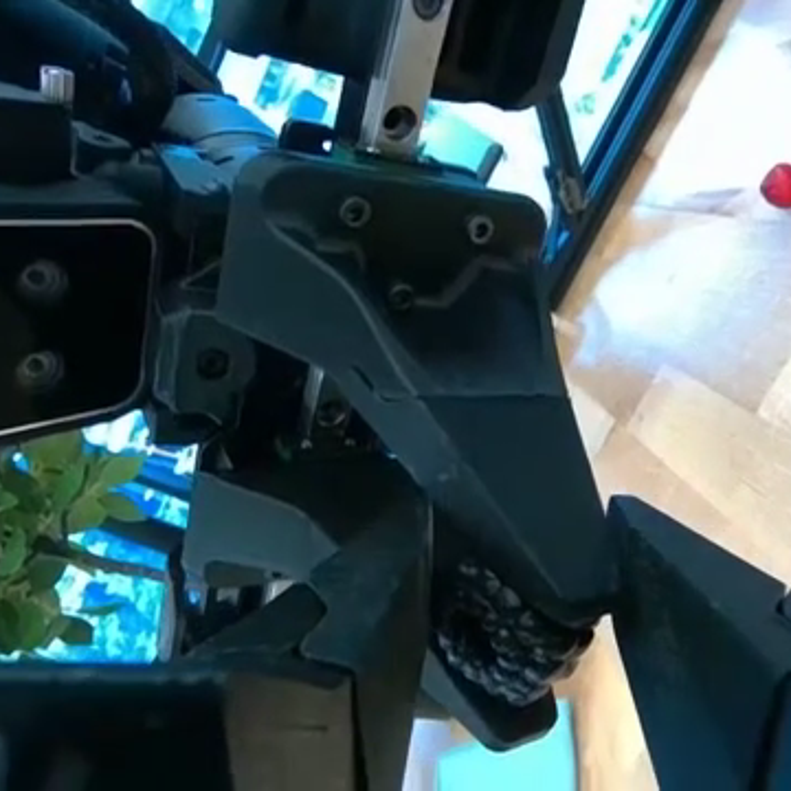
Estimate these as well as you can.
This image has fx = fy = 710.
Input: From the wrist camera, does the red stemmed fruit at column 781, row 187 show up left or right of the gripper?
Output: Right.
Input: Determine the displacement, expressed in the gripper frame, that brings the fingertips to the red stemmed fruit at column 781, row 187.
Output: Right by 15.9 cm, then up by 3.5 cm, then forward by 29.1 cm.
